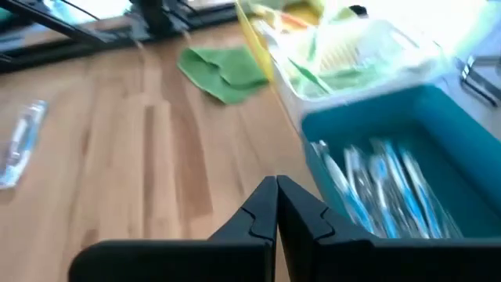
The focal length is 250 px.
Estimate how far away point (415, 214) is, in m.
0.280
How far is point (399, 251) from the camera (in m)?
0.035
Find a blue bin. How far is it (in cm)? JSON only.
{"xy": [415, 117], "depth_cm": 34.8}
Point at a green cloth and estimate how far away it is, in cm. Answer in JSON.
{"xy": [221, 70], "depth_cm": 47.2}
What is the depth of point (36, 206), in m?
0.340
